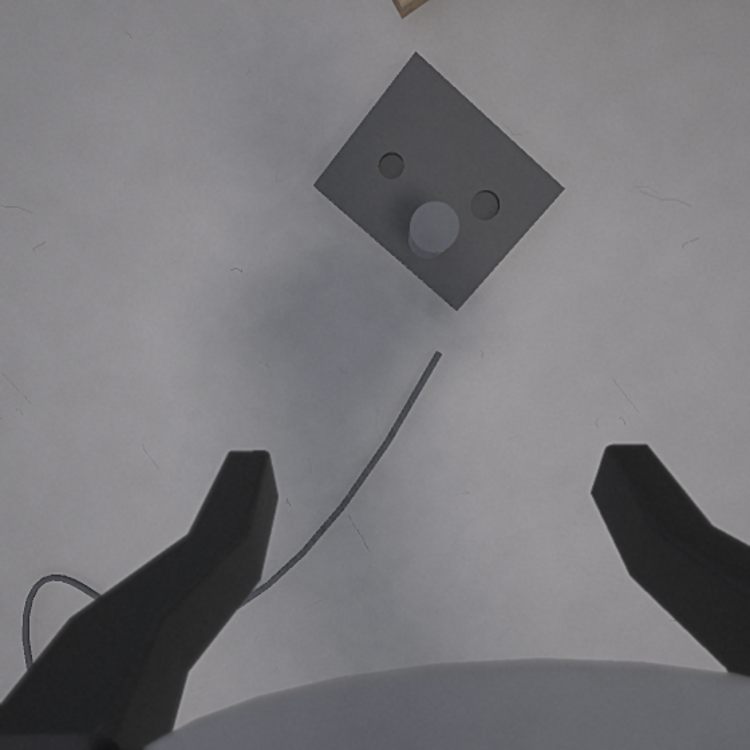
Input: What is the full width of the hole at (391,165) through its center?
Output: 0.5 in
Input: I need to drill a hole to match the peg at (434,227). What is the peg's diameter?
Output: 0.7 in
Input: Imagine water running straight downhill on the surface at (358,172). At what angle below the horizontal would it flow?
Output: 0°
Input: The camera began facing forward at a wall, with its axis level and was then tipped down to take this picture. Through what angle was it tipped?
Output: 79°
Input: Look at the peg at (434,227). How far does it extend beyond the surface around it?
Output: 2.2 in
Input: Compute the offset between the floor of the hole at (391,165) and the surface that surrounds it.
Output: 0.2 in
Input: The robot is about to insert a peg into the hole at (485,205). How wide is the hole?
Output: 0.5 in
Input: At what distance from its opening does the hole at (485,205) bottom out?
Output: 0.2 in
